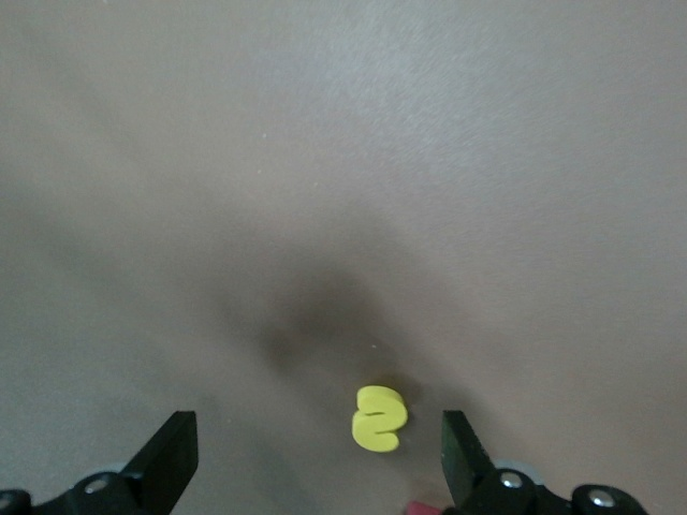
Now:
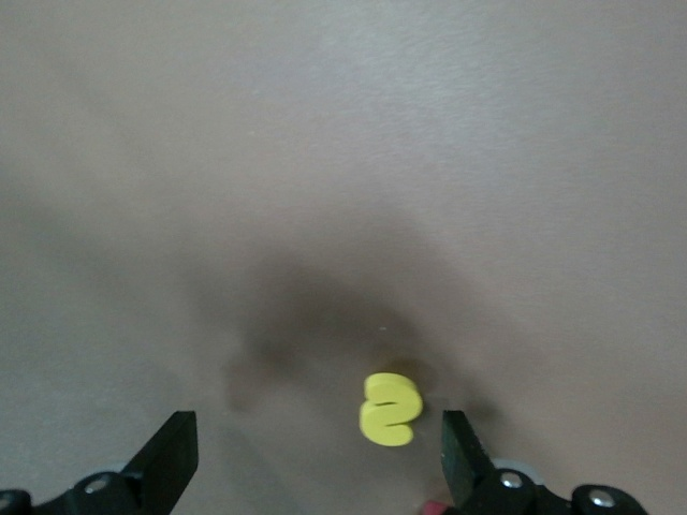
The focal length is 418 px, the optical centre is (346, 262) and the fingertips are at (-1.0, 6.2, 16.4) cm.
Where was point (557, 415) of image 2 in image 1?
[533, 418]
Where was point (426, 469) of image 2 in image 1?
[409, 472]
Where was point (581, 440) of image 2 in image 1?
[555, 440]
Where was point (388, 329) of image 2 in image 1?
[378, 346]
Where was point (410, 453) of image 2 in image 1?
[396, 457]
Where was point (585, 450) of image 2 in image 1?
[559, 448]
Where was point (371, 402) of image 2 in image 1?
[362, 412]
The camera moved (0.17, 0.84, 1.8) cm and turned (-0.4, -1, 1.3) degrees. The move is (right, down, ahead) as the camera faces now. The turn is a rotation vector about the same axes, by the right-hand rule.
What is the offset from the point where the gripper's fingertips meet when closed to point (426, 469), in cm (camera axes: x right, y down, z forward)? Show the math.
Same point in image 1: (409, 472)
Lens distortion: small
With the camera's turn undone = (409, 472) rotated by (0.4, 1, -1.3) degrees = (421, 467)
Parallax in x = 421 - 426 = -5 px, too small to triangulate
Depth by eye ≈ 15.6 cm
Right of the camera = (x - centre x) · depth / focal length = (426 - 346) · 15.6 / 418 = 3.0 cm
Down from the camera = (y - centre y) · depth / focal length = (469 - 262) · 15.6 / 418 = 7.7 cm
From the fingertips = (right, down, depth) - fingertips = (3.0, 7.7, 15.6) - (-1.0, 6.2, 16.4) = (4.0, 1.5, -0.8) cm
Would closing now pinch that exact spot? maybe
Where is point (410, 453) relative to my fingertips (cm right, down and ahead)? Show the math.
Same point in image 1: (396, 457)
Lens distortion: small
With the camera's turn undone = (396, 457) rotated by (0.4, 1, -1.3) degrees = (408, 453)
Parallax in x = 408 - 410 = -2 px, too small to triangulate
Depth by eye ≈ 15.5 cm
Right of the camera = (x - centre x) · depth / focal length = (410 - 346) · 15.5 / 418 = 2.4 cm
Down from the camera = (y - centre y) · depth / focal length = (453 - 262) · 15.5 / 418 = 7.1 cm
From the fingertips = (right, down, depth) - fingertips = (2.4, 7.1, 15.5) - (-1.0, 6.2, 16.4) = (3.4, 0.9, -0.9) cm
Would closing now pinch that exact spot? maybe
